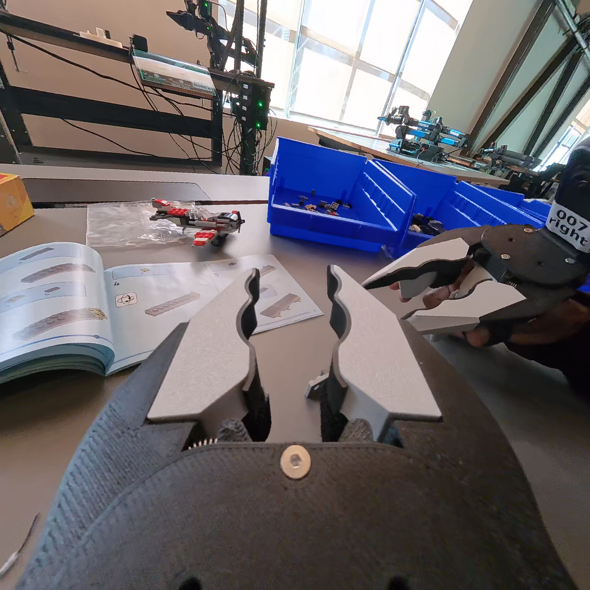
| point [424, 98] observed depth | 139 inches. |
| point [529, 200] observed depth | 25 inches. |
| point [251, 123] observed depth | 49 inches. |
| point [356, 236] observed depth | 15 inches. |
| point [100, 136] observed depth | 68 inches. |
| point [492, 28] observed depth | 133 inches. |
